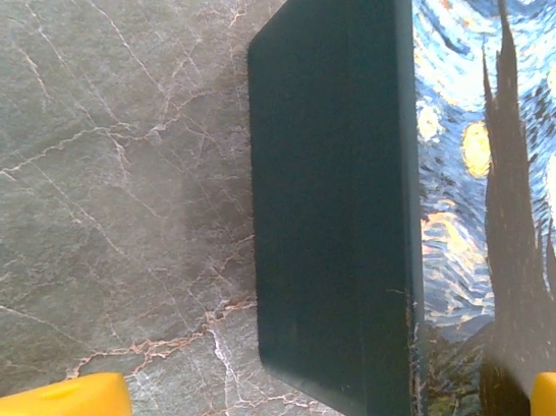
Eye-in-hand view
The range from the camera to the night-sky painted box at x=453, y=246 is 3.0 inches.
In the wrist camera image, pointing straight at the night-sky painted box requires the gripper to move up.
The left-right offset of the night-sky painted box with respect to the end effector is 1.0 inches right.
